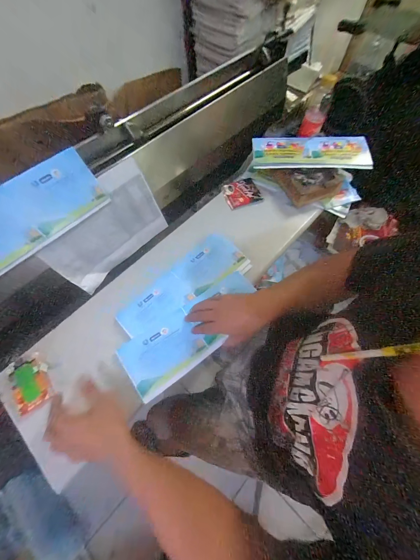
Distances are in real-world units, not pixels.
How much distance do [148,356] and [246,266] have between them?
0.944 ft

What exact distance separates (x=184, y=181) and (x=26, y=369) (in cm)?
62.2

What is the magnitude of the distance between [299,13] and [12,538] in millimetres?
2225

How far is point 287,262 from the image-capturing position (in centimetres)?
118.1

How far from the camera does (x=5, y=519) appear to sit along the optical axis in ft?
2.24

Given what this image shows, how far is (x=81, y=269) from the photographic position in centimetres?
54.2

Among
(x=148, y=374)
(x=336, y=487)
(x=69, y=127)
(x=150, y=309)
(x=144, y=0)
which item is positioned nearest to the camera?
(x=336, y=487)

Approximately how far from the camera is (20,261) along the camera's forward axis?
1.433 ft

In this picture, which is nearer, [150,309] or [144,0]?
[150,309]

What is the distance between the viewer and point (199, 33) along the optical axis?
83.7 cm

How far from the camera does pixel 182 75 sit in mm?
1016

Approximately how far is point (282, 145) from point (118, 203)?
0.46m

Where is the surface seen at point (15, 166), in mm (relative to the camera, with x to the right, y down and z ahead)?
(-711, -415, 800)

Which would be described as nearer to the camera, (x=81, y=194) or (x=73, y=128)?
(x=81, y=194)

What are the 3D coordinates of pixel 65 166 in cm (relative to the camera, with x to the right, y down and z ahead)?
(-28.5, -22.4, 43.2)

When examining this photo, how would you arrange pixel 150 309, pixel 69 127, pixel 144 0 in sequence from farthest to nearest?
pixel 69 127
pixel 144 0
pixel 150 309

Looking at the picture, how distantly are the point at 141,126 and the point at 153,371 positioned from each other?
586 mm

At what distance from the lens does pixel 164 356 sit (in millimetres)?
437

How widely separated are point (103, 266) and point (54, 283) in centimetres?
11.5

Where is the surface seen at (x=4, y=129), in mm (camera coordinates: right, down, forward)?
(-676, -495, 722)

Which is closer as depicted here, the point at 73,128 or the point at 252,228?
the point at 252,228

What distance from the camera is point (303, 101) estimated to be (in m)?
1.14

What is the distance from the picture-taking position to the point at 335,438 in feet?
0.79
